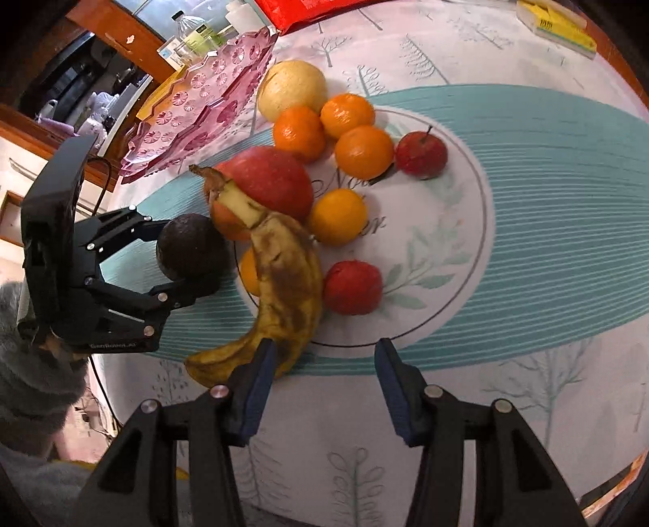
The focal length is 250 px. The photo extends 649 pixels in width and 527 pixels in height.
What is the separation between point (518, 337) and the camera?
109mm

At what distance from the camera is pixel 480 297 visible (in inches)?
4.86

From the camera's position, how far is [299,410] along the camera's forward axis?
148mm

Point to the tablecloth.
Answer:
(445,227)

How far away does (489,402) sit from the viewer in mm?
107

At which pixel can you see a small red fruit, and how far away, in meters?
(353, 288), 0.126 meters

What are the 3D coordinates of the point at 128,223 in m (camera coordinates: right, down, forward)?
(-0.155, -0.044, 0.146)

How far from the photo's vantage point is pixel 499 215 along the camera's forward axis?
0.126 m

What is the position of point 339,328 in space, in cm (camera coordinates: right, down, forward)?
(0.9, 3.0, 15.1)

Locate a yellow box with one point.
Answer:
[555, 22]

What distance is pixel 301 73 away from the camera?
0.150 m

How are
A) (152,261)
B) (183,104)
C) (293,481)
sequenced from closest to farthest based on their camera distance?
(293,481) < (152,261) < (183,104)

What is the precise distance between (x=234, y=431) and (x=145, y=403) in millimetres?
36

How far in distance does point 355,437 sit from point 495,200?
0.177 meters

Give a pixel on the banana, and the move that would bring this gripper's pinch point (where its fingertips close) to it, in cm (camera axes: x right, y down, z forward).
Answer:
(284, 283), offset (-2.1, -3.4, -1.2)

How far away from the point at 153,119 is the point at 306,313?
16.52 inches

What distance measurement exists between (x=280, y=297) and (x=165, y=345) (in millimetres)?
180

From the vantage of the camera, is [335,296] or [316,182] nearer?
[335,296]

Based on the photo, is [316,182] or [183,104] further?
[183,104]

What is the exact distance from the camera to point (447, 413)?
0.198 ft

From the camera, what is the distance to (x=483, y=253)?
127mm
